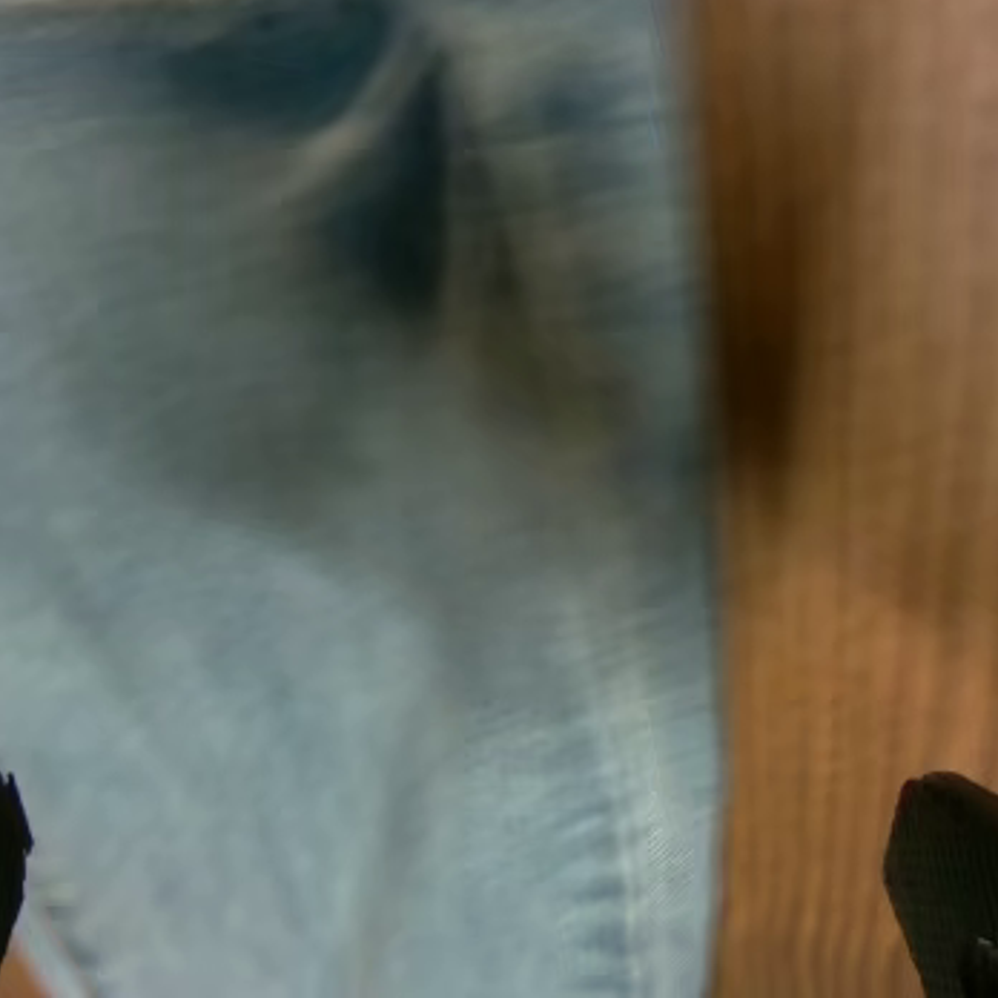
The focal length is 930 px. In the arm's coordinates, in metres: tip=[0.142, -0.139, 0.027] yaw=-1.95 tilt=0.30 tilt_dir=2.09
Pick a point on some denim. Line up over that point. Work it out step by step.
Denim: at (182, 285)
Spot straight below the gripper: (509, 573)
Error right in the picture ≈ -0.040 m
Error up in the picture ≈ 0.037 m
Picture right, in the arm's axes = (cos(yaw), sin(yaw)) = (cos(-1.95), sin(-1.95)) = (-0.370, -0.929)
Picture up, in the arm's axes = (-sin(yaw), cos(yaw)) = (0.929, -0.370)
Move = error right × picture right + error up × picture up = -0.040 × (-0.370, -0.929) + 0.037 × (0.929, -0.370) = (0.049, 0.023) m
New position = tip + move = (0.142, -0.139) + (0.049, 0.023) = (0.191, -0.116) m
Length of the move = √(0.049² + 0.023²) = 0.054 m
Lined up to begin with (within 0.02 m)? 0.054 ≥ 0.02, so no
